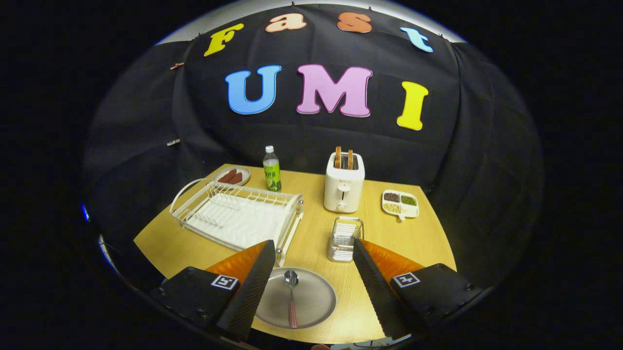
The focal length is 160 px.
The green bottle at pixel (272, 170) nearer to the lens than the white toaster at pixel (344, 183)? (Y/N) N
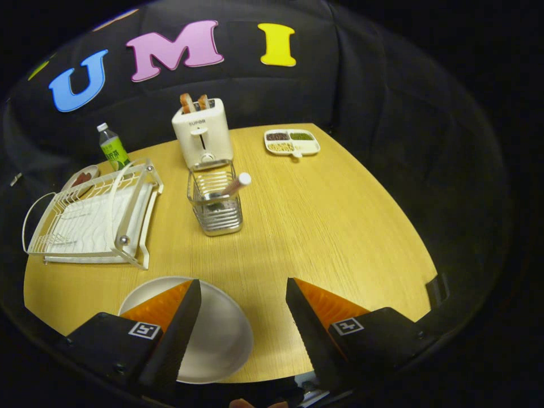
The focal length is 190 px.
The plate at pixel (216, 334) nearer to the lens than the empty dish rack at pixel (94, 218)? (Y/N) Y
